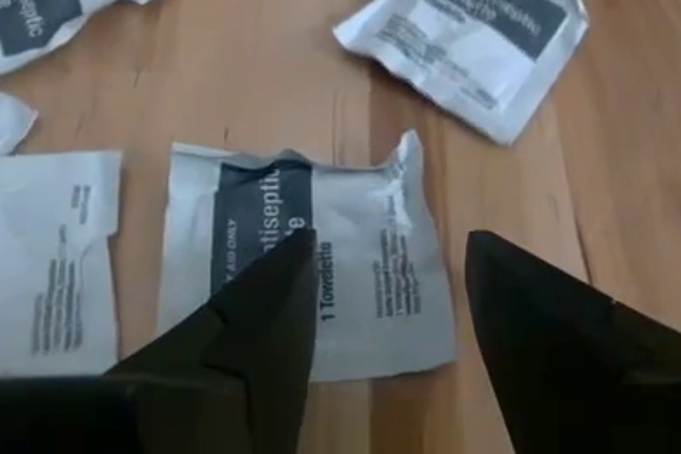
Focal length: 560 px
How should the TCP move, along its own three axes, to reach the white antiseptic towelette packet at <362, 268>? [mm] 7 millimeters left, 5 millimeters down and 1 millimeter forward
